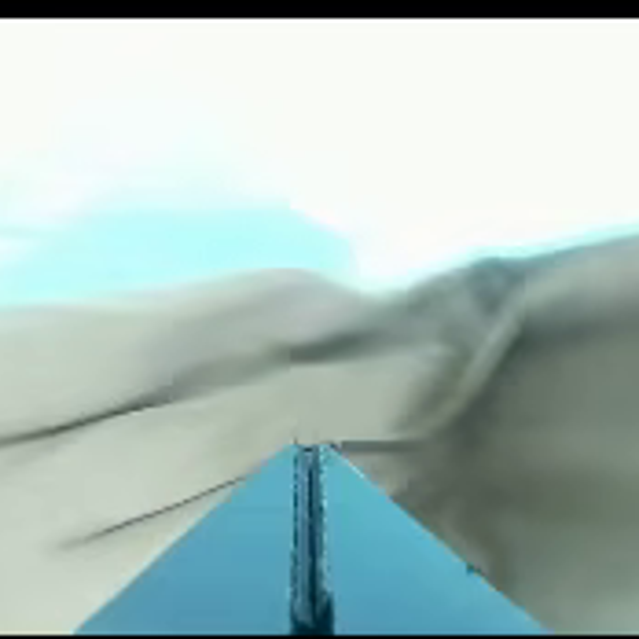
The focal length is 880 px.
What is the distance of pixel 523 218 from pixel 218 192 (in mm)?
203

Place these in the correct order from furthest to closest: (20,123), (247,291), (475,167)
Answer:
(475,167) → (247,291) → (20,123)

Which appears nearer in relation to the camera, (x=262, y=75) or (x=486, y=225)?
(x=262, y=75)

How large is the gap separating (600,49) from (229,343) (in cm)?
27.6

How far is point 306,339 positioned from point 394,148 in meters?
0.084

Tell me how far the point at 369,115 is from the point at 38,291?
0.486 ft

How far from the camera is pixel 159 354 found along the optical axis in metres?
0.289

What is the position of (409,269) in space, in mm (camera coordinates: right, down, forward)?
(39, -21, 381)

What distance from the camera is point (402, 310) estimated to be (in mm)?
384

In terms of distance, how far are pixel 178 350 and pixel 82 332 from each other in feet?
0.129

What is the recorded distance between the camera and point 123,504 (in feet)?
0.961

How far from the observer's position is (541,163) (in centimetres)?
44.3

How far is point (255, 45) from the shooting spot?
28.5 cm

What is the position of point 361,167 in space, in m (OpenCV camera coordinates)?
(0.016, -0.059, 0.341)

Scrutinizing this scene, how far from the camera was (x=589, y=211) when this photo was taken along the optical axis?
49.3 cm

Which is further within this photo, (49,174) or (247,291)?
(247,291)

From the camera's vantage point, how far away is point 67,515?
277 millimetres

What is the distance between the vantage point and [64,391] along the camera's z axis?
0.264m

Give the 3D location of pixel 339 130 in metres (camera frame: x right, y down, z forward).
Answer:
(0.007, -0.070, 0.326)

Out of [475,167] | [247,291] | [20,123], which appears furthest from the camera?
[475,167]

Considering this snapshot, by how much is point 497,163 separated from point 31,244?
0.786 feet

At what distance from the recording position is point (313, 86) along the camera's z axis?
1.017 ft

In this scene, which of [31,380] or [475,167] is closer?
[31,380]
